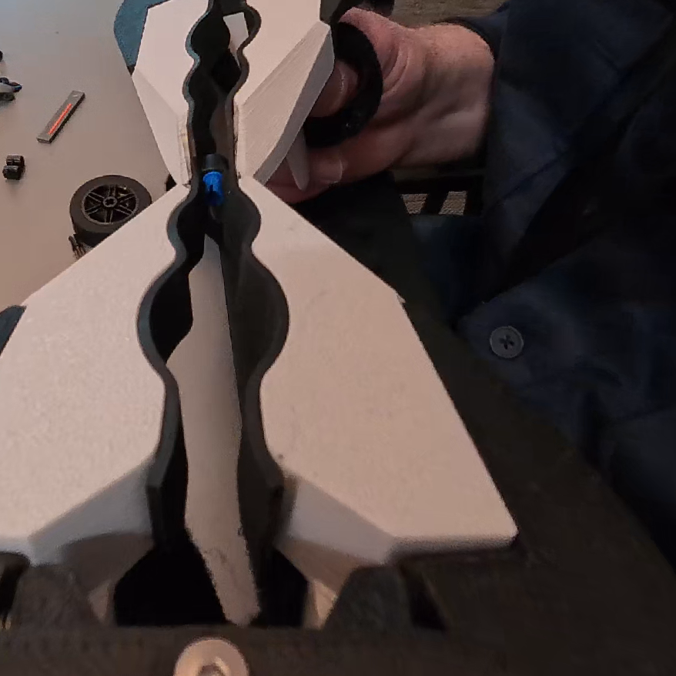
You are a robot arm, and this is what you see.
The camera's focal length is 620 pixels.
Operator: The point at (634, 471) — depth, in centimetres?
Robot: Looks like 25.6 centimetres.
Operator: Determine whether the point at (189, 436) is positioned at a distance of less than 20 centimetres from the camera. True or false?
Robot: False.
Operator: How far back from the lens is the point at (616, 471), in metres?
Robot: The point at (616, 471) sits about 0.262 metres away.
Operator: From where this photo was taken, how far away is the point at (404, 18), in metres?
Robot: I'd estimate 1.722 metres.
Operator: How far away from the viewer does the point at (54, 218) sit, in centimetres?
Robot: Estimated at 30.4 centimetres.
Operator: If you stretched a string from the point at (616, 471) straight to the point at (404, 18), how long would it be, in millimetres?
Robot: They're about 1755 millimetres apart.
